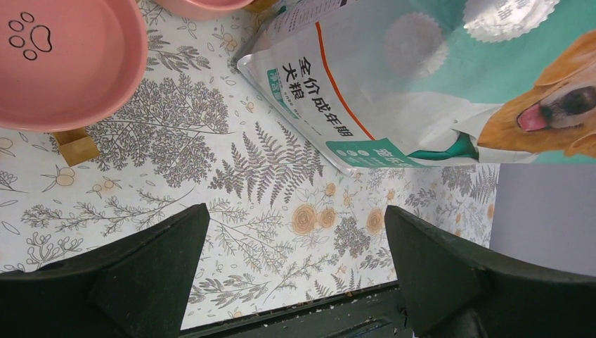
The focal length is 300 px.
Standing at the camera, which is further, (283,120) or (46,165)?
(283,120)

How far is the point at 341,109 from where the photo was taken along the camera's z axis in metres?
0.266

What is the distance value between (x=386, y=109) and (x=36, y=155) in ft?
0.886

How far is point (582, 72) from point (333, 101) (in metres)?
0.164

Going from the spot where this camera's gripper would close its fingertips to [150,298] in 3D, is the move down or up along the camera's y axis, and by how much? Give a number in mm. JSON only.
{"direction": "down", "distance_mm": 20}

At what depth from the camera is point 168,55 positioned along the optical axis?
0.909ft

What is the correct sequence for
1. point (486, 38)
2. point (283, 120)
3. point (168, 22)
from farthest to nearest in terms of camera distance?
point (283, 120) > point (168, 22) > point (486, 38)

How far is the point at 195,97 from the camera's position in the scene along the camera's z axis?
0.295m

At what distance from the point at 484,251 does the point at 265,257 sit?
11.93 inches

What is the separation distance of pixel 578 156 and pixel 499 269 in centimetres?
22.7

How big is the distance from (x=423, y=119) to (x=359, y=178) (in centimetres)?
23.2

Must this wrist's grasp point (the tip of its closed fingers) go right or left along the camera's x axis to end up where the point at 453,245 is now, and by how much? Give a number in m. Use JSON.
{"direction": "right", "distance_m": 0.049}

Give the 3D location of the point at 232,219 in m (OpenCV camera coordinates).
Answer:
(-0.073, 0.052, 0.333)

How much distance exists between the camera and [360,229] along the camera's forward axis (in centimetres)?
46.6

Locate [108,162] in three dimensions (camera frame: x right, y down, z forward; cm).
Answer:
(-16.3, -0.8, 25.7)

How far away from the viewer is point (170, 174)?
0.947 feet

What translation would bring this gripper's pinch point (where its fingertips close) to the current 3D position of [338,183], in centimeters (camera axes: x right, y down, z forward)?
(5.7, -0.3, 27.7)

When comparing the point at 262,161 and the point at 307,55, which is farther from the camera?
the point at 262,161

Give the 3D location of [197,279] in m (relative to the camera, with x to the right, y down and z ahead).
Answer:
(-0.107, 0.112, 0.314)

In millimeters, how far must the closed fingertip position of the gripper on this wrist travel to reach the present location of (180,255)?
57

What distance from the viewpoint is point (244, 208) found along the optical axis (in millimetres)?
340

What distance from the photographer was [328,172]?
1.354ft

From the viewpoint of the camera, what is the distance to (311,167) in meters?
0.393

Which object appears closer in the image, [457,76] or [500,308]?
[500,308]

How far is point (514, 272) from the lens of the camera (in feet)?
0.217

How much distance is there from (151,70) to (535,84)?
11.67 inches

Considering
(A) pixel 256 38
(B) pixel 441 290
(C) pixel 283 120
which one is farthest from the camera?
(C) pixel 283 120
